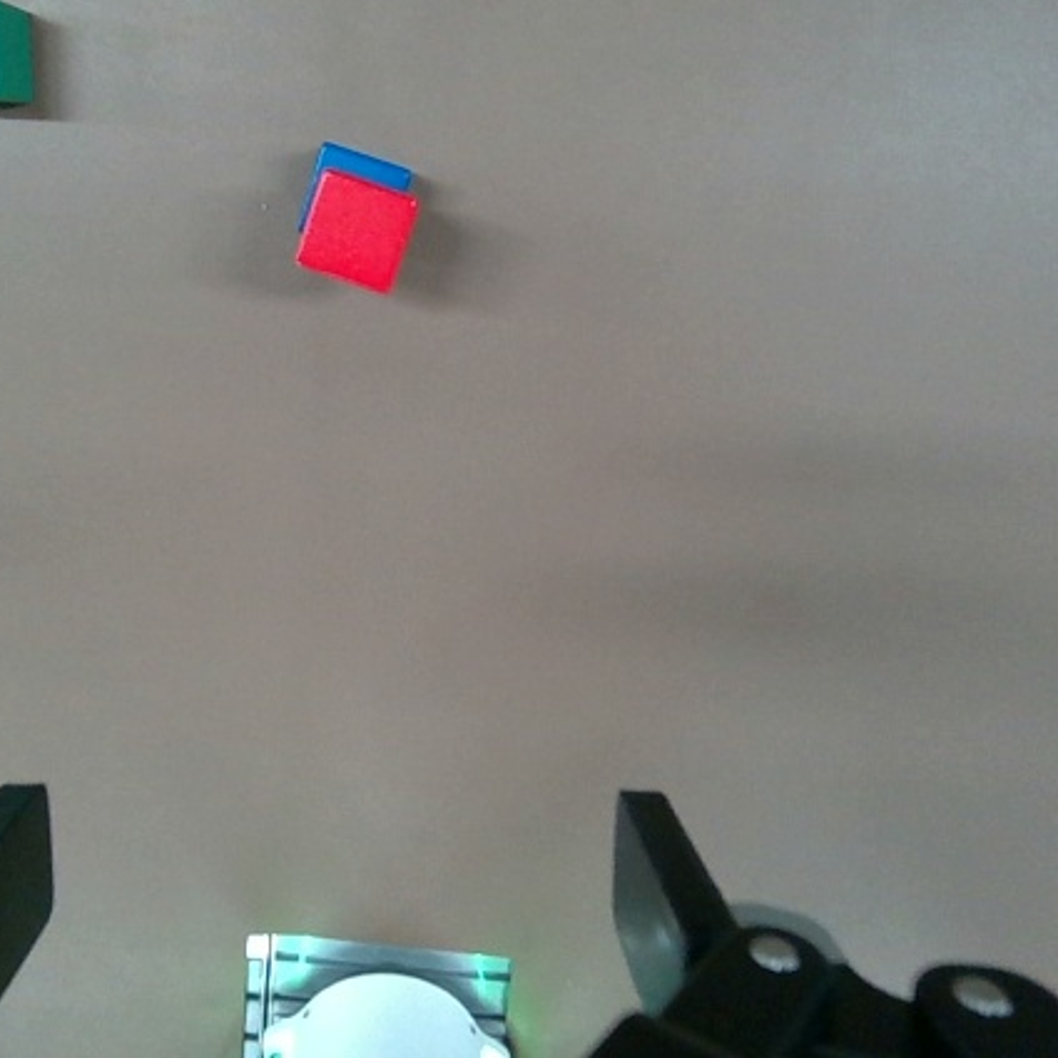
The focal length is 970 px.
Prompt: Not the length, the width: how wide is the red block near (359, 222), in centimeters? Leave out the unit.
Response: 4.9

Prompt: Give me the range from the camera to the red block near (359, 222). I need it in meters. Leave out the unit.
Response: 0.473

